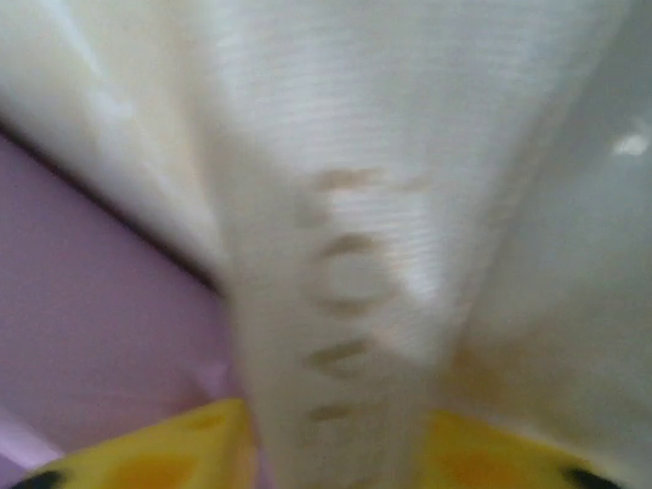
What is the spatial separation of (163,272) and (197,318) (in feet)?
0.039

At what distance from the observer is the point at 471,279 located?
7.3 cm

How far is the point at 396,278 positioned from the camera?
0.231ft

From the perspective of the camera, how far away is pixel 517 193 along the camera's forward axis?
0.066 meters

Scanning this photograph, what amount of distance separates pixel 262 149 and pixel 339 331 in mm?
30

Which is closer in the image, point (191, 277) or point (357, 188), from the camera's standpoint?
point (357, 188)

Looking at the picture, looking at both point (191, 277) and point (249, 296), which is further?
point (191, 277)

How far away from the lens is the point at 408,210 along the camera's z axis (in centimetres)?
6.6

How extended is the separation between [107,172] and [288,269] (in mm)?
45

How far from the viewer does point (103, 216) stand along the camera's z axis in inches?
3.80

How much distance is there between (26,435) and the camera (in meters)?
0.088

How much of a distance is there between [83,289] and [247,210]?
0.042 metres

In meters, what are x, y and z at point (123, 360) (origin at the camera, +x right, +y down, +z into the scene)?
(-0.039, 0.022, 0.090)

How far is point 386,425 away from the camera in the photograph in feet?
0.252

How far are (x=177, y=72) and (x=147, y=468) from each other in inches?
2.27

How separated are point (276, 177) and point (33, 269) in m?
0.054

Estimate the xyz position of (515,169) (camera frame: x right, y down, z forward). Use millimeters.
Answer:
(25, -10, 64)

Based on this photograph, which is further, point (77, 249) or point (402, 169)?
point (77, 249)

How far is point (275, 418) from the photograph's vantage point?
0.269 feet

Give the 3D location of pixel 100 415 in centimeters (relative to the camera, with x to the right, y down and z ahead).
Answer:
(-4.3, 3.2, 8.9)

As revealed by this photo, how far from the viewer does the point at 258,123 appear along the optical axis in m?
0.062
